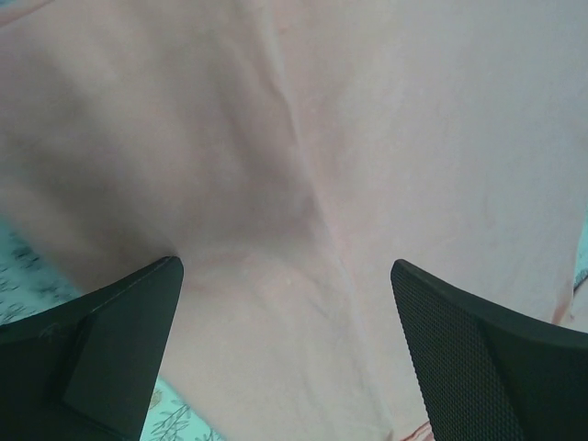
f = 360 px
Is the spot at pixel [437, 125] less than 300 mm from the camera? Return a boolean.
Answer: True
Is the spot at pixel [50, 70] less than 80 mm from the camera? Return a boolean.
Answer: False
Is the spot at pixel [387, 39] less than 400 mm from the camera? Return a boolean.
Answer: True
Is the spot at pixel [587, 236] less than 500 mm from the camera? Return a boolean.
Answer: True
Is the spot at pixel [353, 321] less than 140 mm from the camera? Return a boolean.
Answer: False
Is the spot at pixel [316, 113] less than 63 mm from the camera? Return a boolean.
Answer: False
